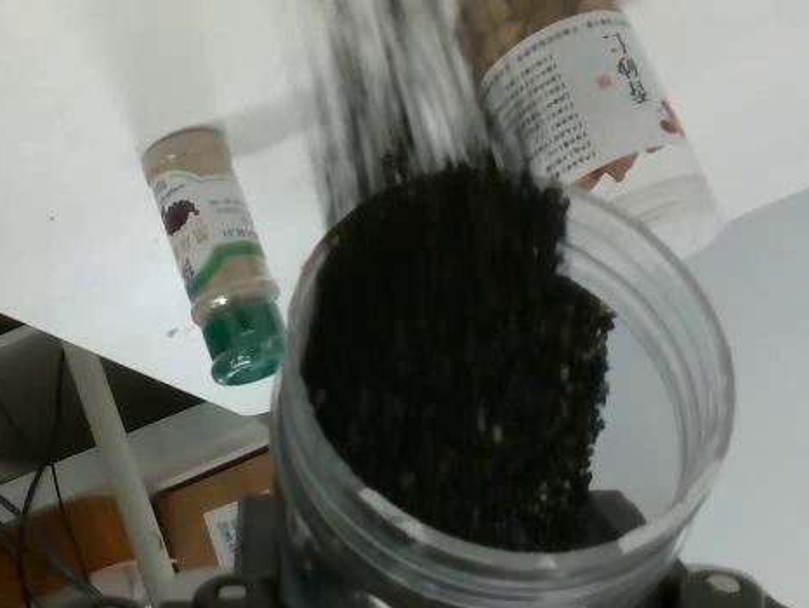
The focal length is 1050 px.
camera to the spice jar seen at (190, 172) distance pls
(A) 1.585 m
(B) 0.432 m
(C) 0.827 m
B

In the real world, how wide is the spice jar seen at (190, 172)?
(A) 0.124 m
(B) 0.019 m
(C) 0.066 m
(D) 0.035 m
D

How much length does the spice jar seen at (190, 172) have?
(A) 0.107 m
(B) 0.181 m
(C) 0.063 m
A

